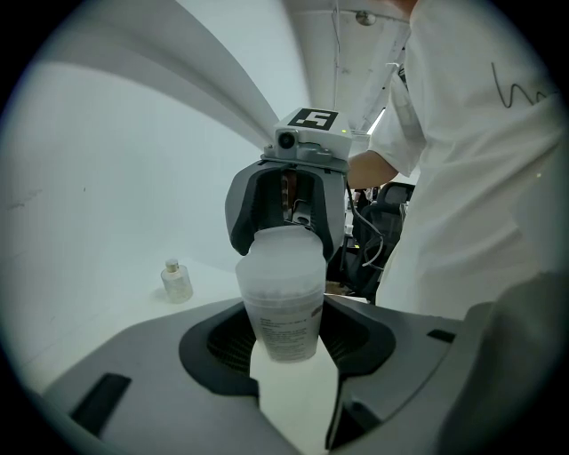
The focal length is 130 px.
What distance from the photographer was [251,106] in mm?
548

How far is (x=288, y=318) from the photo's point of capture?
61mm

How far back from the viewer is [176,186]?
360mm

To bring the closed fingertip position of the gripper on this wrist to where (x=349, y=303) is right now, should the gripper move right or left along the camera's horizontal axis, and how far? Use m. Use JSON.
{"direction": "right", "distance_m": 0.030}

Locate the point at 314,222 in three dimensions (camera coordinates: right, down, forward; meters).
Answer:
(0.019, -0.004, 0.088)

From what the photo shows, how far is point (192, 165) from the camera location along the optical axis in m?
0.41

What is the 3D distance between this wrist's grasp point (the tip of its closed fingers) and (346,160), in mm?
145

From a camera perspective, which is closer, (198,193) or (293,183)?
(293,183)

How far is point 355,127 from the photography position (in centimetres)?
278.5

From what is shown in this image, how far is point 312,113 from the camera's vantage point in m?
0.13

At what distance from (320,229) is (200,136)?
59.2cm

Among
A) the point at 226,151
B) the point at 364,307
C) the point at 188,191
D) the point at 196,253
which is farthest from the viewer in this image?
the point at 226,151

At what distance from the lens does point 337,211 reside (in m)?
0.09

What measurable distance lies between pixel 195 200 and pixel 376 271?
42.69 inches

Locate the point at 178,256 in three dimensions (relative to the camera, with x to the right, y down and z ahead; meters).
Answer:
(-0.381, 0.096, 0.394)

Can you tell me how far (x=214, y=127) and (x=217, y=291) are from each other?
2.081 feet

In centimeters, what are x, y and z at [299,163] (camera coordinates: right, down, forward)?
(1.3, -6.8, 13.0)

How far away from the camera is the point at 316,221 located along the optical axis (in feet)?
0.28

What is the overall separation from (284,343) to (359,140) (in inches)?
183.38

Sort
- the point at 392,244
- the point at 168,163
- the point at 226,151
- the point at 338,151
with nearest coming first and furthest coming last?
the point at 338,151 < the point at 168,163 < the point at 226,151 < the point at 392,244

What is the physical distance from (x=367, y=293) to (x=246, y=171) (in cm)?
103.8

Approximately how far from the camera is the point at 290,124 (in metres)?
0.13

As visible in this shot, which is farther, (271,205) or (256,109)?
(256,109)

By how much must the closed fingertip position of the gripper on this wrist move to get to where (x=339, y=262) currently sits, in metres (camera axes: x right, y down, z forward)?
(0.621, 0.346, 1.406)

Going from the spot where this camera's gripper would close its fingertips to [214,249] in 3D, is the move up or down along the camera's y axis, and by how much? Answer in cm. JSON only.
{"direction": "down", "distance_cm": 4.1}

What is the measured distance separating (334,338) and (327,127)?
184 mm

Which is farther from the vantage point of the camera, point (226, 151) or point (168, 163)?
point (226, 151)
